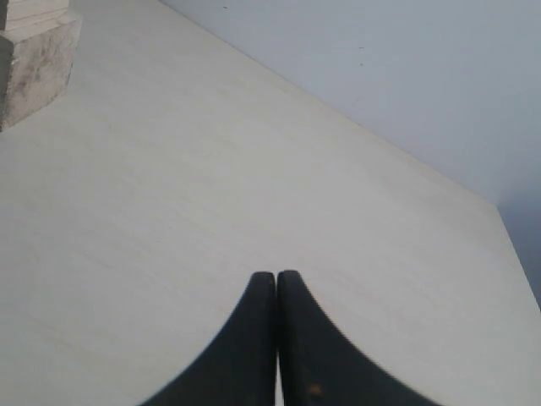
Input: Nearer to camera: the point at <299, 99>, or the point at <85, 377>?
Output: Closer: the point at <85, 377>
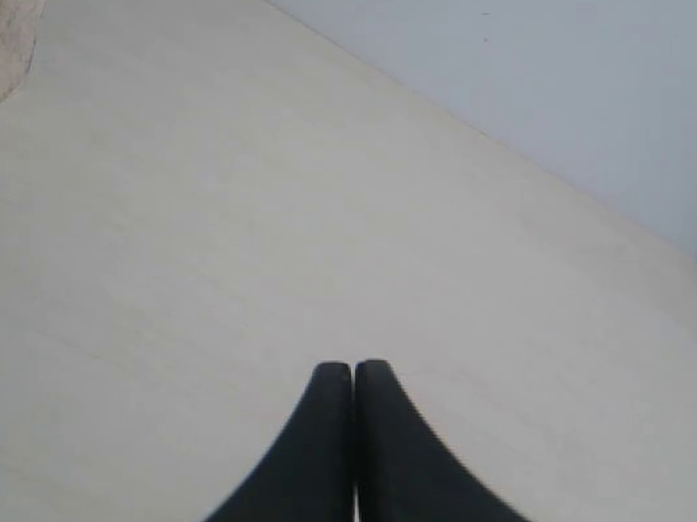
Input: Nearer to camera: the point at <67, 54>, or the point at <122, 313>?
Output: Closer: the point at <122, 313>
